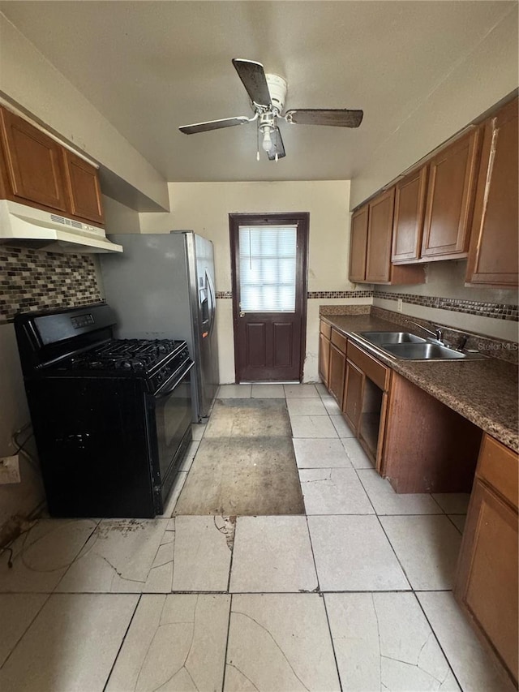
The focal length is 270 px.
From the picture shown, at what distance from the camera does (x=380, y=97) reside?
171 cm

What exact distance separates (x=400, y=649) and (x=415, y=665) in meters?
0.06

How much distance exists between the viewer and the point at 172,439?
1.85 meters

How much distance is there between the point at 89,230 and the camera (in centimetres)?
172

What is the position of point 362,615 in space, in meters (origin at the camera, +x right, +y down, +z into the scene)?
(0.44, 1.14, 1.17)

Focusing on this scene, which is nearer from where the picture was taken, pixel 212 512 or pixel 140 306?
pixel 212 512

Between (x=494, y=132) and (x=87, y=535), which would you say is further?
(x=87, y=535)

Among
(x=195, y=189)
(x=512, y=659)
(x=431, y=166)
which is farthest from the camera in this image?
(x=195, y=189)

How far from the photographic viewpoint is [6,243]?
59.3 inches

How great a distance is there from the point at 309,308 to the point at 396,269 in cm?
129

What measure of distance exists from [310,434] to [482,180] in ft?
6.80

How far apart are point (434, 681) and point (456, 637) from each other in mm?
208

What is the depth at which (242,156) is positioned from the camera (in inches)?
98.8

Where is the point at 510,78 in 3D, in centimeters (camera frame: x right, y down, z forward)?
(109, -116, 119)

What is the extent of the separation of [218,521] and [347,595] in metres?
0.75

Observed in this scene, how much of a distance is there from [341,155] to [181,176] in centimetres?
168

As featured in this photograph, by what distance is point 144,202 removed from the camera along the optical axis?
280cm

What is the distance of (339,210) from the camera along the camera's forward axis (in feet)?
10.8

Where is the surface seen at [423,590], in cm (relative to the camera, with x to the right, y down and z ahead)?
(75, 112, 126)

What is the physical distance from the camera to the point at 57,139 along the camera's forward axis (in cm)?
151

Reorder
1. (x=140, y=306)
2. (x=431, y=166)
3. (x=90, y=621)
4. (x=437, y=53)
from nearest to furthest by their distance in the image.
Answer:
1. (x=90, y=621)
2. (x=437, y=53)
3. (x=431, y=166)
4. (x=140, y=306)

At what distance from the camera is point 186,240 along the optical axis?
2281mm

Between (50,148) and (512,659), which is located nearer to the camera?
(512,659)
